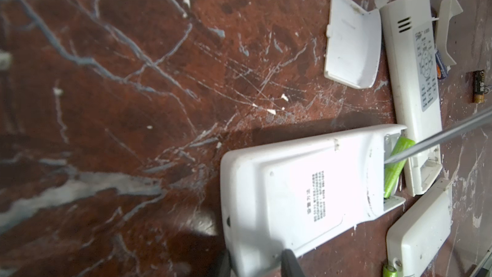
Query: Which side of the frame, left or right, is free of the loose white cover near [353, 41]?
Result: Left
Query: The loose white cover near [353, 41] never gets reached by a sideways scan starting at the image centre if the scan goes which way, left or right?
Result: Left
